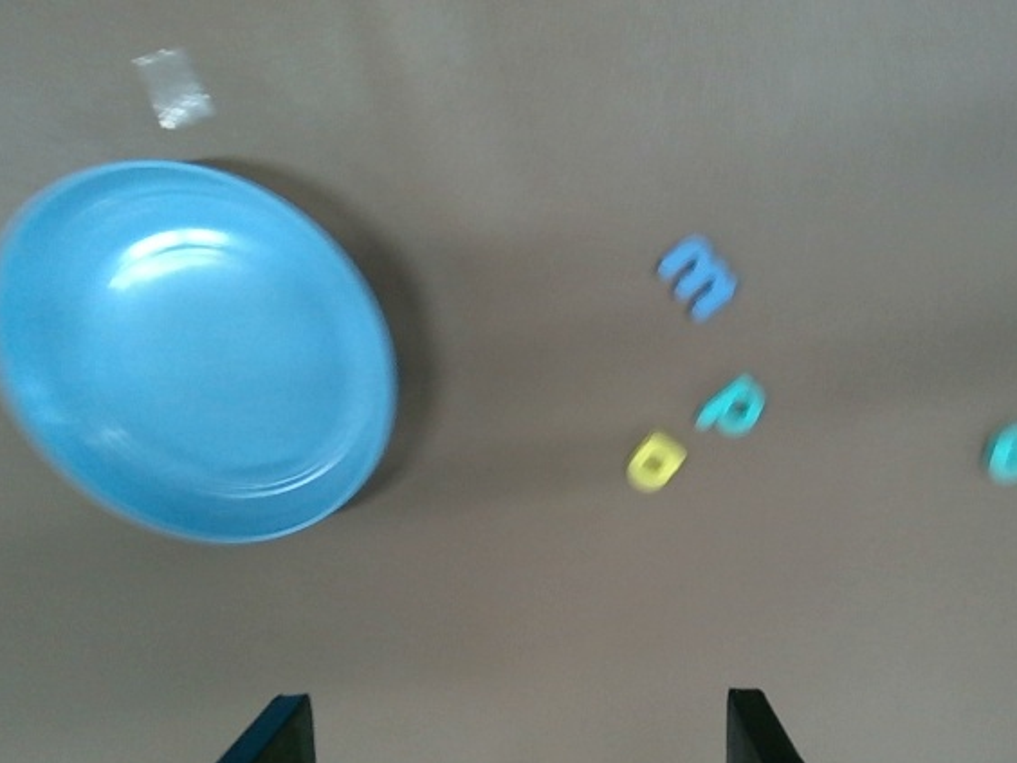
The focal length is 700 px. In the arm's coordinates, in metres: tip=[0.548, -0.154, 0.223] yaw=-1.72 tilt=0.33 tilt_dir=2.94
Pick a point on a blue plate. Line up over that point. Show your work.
Blue plate: at (192, 350)
Going straight down, the gripper lands at: (554, 383)
Offset right in the image ≈ -0.190 m
Offset up in the image ≈ 0.022 m
Image right, in the arm's axes = (cos(yaw), sin(yaw)) = (cos(-1.72), sin(-1.72)) = (-0.149, -0.989)
Image up, in the arm's axes = (-sin(yaw), cos(yaw)) = (0.989, -0.149)
Move = offset right × image right + offset up × image up = -0.190 × (-0.149, -0.989) + 0.022 × (0.989, -0.149) = (0.050, 0.185) m
Target = tip + move = (0.548, -0.154) + (0.050, 0.185) = (0.598, 0.031) m
Distance to move = √(0.050² + 0.185²) = 0.192 m
Lined up already (within 0.02 m)? 0.192 ≥ 0.02, so no
